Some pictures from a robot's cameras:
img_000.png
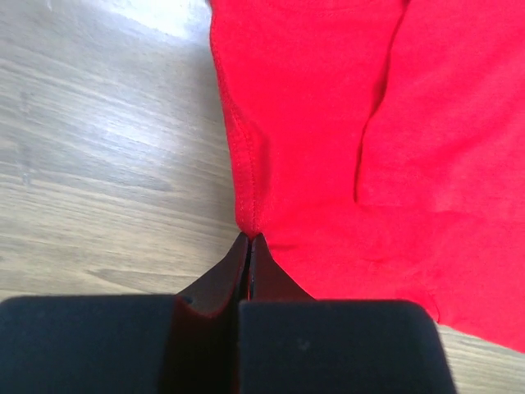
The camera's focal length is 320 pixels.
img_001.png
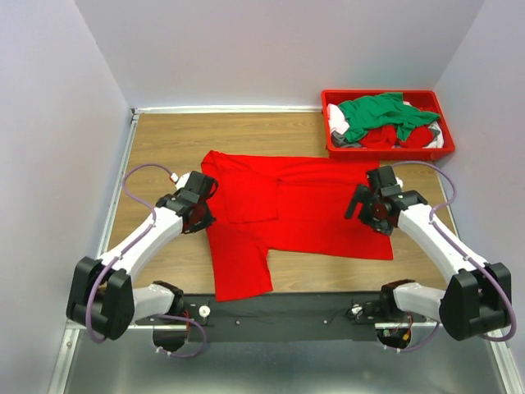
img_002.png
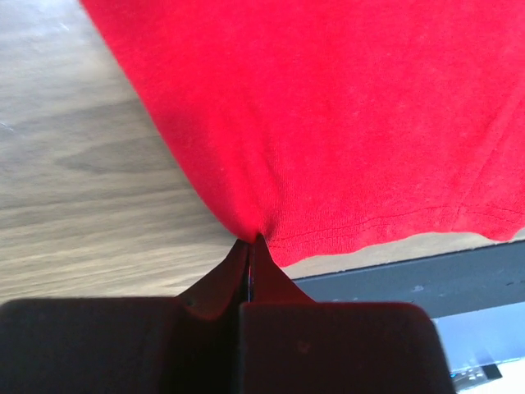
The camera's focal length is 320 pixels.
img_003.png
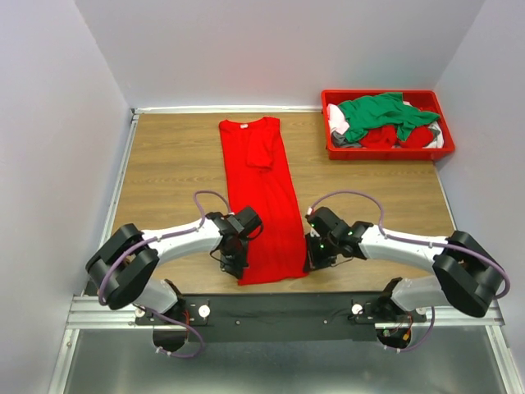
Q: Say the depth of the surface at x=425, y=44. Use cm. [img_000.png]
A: 17.4 cm
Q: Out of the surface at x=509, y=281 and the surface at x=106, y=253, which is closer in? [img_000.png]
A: the surface at x=106, y=253
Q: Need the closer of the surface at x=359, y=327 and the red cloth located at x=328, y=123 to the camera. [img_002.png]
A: the surface at x=359, y=327
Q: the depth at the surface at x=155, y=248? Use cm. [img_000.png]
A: 20.6 cm
